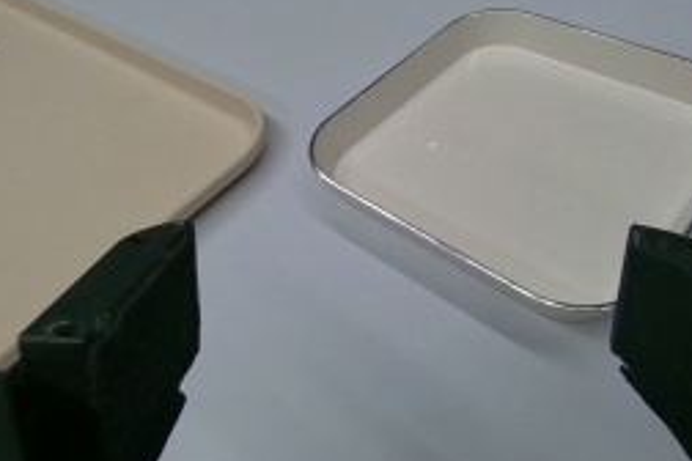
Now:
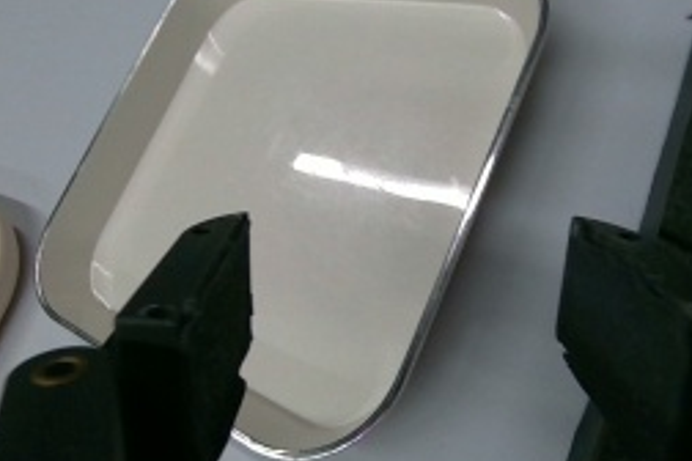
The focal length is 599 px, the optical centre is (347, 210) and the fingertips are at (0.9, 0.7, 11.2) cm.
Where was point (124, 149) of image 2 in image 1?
[382, 103]
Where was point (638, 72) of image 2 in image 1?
out of view
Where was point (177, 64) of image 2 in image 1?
[435, 66]
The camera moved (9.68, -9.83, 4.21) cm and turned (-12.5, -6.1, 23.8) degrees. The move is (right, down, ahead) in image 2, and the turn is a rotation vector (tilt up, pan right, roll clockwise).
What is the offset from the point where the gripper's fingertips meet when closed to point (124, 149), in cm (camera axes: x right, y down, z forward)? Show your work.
In image 1: (382, 103)
Lens distortion: small
With the camera's turn undone = (382, 103) rotated by (12.5, 6.1, -23.8) degrees = (371, -57)
Disparity in x = 371 - 124 = 247 px
Pixels from centre = 371 - 347 = 24 px
Depth = (focal length * move right - pixels from centre * move ahead) / disparity = (599 * 9.68 - 24 * 4.21) / 247 = (5798.32 - 101.04) / 247 = 5697.28 / 247 = 23.1 cm
Right of the camera = (x - centre x) * depth / focal length = (124 - 347) * 23.1 / 599 = -8.6 cm
Down from the camera = (y - centre y) * depth / focal length = (149 - 210) * 23.1 / 599 = -2.4 cm
From the fingertips = (right, down, depth) - fingertips = (-8.6, -2.4, 23.1) - (0.9, 0.7, 11.2) = (-9.5, -3.1, 11.9) cm
Between the fingers? no
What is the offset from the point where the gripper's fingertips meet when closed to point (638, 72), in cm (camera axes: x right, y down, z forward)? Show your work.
In image 1: out of view, so can't triangulate
Depth by eye ~ 15.8 cm
Right of the camera = (x - centre x) * depth / focal length = (638 - 347) * 15.8 / 599 = 7.7 cm
Down from the camera = (y - centre y) * depth / focal length = (72 - 210) * 15.8 / 599 = -3.6 cm
From the fingertips = (right, down, depth) - fingertips = (7.7, -3.6, 15.8) - (0.9, 0.7, 11.2) = (6.8, -4.3, 4.6) cm
Between the fingers? no
